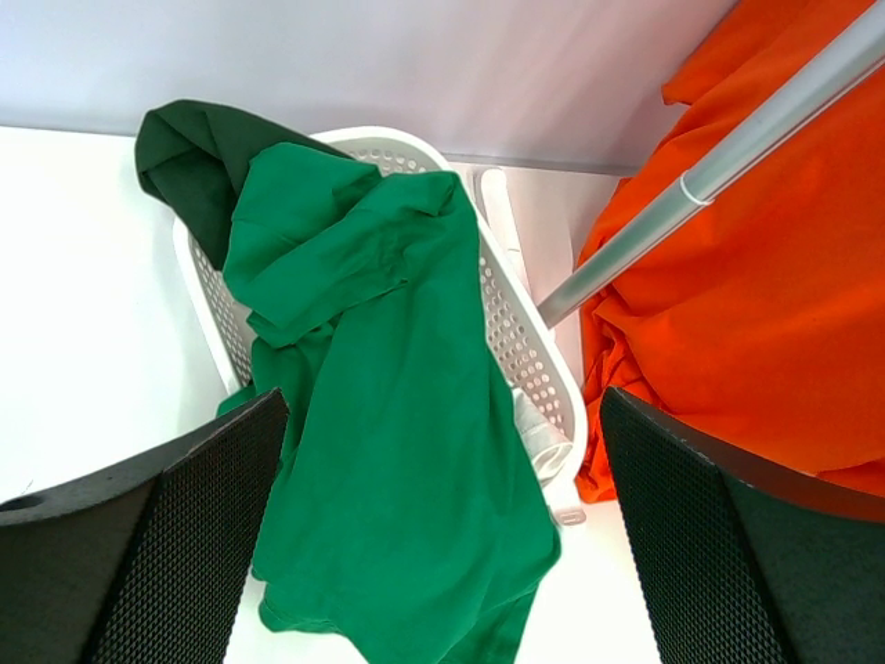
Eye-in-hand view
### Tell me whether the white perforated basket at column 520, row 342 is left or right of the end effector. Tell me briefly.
Right, that's it.

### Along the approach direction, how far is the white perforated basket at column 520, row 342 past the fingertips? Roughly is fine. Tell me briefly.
21 cm.

